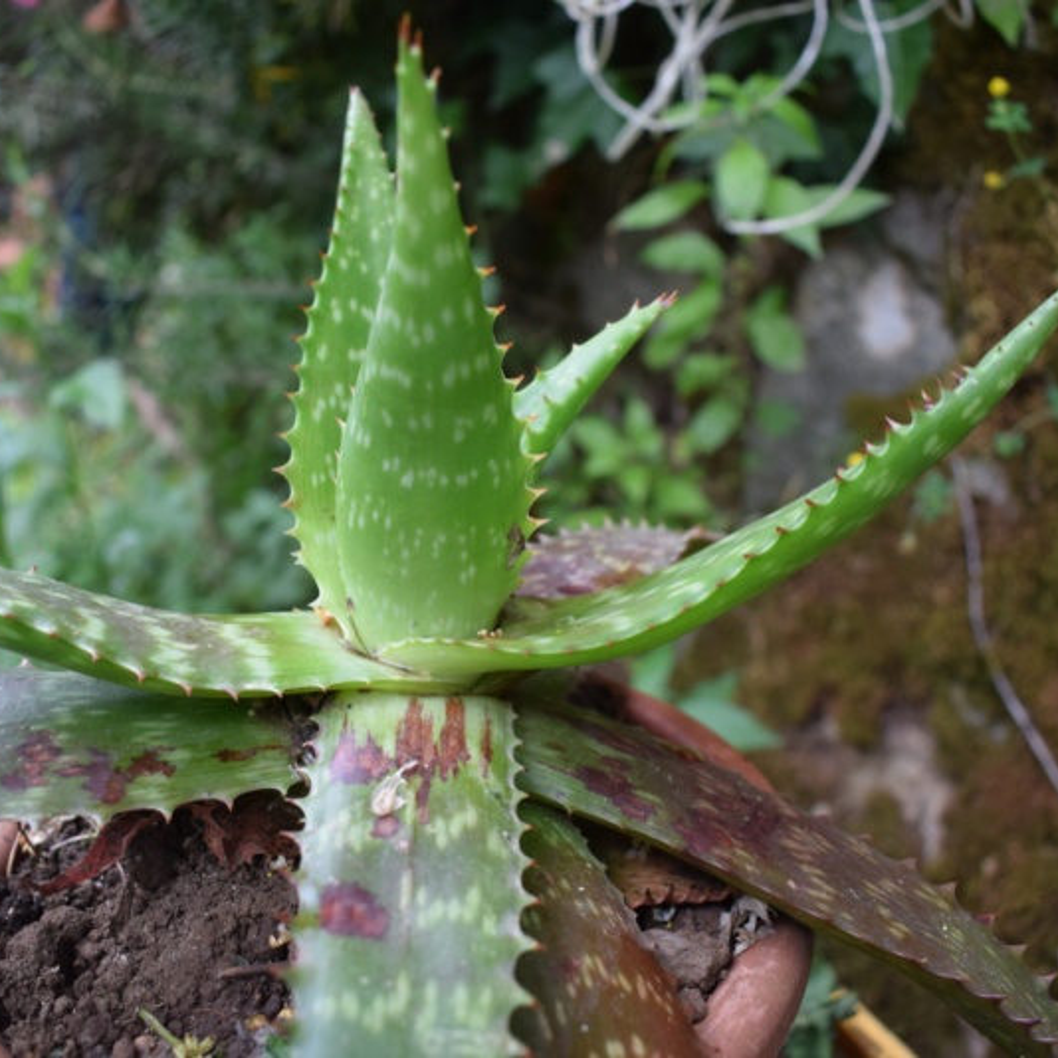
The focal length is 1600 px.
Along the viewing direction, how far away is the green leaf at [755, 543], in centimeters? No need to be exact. Roughly 41 cm.
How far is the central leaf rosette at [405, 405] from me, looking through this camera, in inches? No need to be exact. The camera is 16 in from the central leaf rosette at [405, 405].
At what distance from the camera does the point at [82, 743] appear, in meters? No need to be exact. The camera is 0.41 m from the point at [82, 743].
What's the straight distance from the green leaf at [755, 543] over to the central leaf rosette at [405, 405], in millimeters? Best guess: 97 mm.
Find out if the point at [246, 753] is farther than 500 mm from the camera No
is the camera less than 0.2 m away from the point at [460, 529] No
